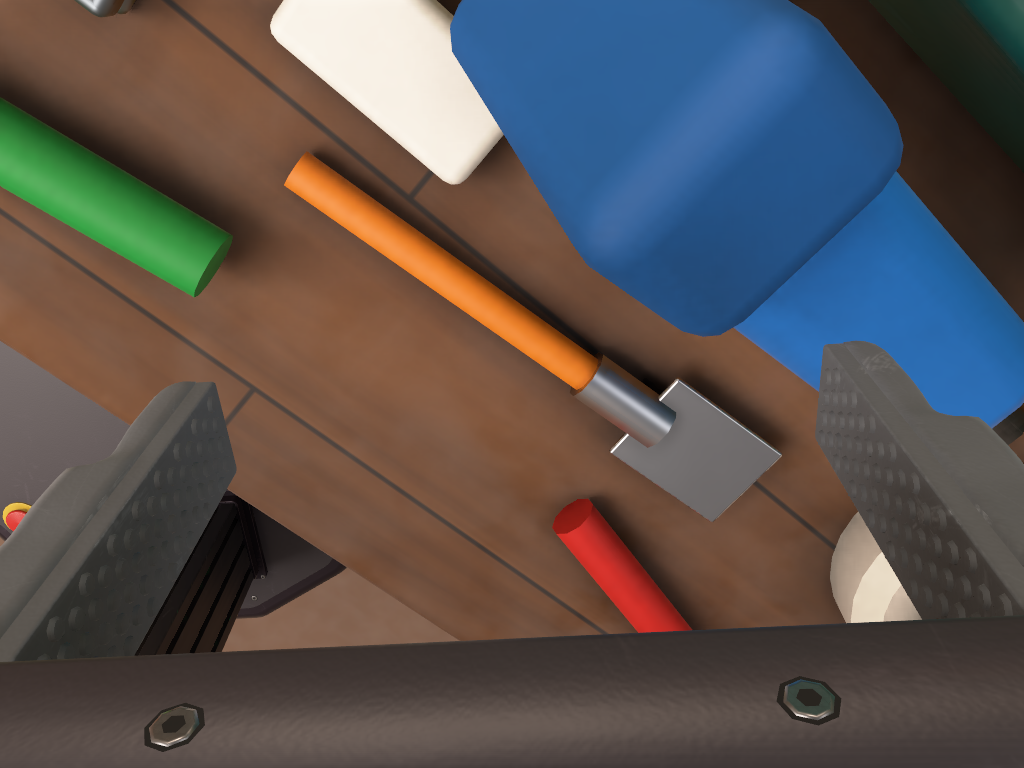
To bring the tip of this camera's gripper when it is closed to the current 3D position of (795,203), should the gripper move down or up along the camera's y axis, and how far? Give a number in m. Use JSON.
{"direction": "up", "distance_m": 0.039}

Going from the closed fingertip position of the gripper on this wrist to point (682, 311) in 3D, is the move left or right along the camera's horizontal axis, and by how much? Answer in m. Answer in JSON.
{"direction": "right", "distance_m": 0.033}

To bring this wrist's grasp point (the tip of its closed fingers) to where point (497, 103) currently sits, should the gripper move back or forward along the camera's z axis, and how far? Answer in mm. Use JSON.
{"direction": "forward", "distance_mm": 43}

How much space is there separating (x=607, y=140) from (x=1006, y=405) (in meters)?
0.172

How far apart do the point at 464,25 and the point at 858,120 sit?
11.8cm

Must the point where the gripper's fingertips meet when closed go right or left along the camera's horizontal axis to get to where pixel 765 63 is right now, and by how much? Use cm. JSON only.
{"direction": "right", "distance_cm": 4.2}

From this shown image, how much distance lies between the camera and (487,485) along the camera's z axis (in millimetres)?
398

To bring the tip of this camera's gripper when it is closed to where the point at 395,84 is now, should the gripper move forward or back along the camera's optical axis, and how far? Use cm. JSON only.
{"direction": "forward", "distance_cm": 13.6}

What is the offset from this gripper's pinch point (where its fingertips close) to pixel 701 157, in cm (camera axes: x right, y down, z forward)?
(3.2, -4.5, -1.1)

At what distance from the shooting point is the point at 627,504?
15.83 inches

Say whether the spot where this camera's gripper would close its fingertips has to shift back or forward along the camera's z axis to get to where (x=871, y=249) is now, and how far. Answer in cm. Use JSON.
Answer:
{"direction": "forward", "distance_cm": 4.1}

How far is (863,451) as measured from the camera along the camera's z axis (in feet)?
0.450

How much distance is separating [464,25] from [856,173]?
11.9cm

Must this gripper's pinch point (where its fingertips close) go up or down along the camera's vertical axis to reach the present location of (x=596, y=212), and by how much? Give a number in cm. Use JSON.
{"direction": "up", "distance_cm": 3.7}

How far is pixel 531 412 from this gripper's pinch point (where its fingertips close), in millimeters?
218

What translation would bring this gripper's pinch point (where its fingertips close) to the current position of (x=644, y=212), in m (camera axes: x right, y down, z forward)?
(0.023, -0.036, -0.006)

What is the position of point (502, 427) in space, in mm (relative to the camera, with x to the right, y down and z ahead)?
(-4, 19, 385)

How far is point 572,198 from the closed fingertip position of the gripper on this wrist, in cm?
4.2

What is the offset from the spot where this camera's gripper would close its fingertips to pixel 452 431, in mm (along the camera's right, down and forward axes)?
(-28, 16, 222)

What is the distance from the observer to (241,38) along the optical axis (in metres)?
0.315
